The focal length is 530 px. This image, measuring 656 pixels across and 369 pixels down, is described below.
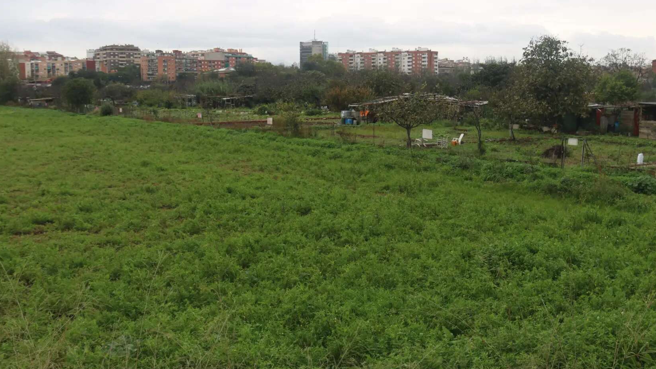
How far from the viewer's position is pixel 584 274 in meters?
7.18

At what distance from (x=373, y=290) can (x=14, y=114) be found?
41.5m

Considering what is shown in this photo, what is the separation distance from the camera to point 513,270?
750 cm

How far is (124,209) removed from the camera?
11.1 metres

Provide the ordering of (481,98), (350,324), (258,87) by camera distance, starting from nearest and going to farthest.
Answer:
(350,324), (481,98), (258,87)

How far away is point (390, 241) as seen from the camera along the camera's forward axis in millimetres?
8931

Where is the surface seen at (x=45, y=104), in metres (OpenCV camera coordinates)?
(-28.16, -7.97, 54.15)

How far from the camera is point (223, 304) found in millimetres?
6520

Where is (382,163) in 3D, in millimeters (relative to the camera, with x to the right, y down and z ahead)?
(1698, -656, 16554)

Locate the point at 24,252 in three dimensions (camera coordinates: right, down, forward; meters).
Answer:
(-4.65, 1.05, 8.37)

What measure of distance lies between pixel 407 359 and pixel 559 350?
141cm

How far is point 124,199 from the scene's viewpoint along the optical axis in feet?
40.3

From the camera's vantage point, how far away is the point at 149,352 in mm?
5240

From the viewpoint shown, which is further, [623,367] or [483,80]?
[483,80]

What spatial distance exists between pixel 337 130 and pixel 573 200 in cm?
1739

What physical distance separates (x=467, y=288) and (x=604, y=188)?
6892 millimetres

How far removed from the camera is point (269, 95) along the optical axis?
50745 mm

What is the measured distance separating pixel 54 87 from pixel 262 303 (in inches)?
2645

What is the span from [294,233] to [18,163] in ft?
39.2

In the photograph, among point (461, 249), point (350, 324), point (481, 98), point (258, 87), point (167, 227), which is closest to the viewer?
point (350, 324)

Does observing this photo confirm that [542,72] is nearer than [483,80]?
Yes

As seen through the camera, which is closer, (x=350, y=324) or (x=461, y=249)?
(x=350, y=324)

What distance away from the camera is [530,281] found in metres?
7.10
